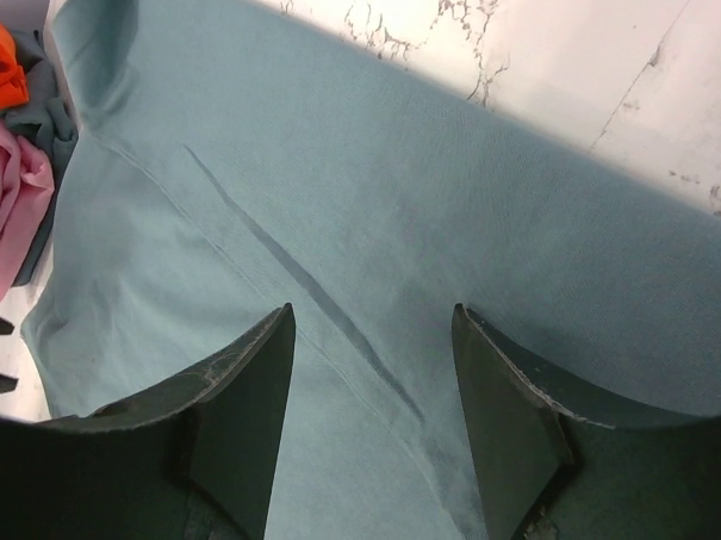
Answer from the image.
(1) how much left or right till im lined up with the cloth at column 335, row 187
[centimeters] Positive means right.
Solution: -1.6
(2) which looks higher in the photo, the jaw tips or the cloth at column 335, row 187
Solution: the cloth at column 335, row 187
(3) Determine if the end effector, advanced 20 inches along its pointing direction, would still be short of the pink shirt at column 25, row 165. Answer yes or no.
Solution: no
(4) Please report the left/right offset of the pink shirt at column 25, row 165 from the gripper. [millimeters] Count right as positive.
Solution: -309
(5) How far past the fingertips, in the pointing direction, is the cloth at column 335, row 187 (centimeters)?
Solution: 6.7
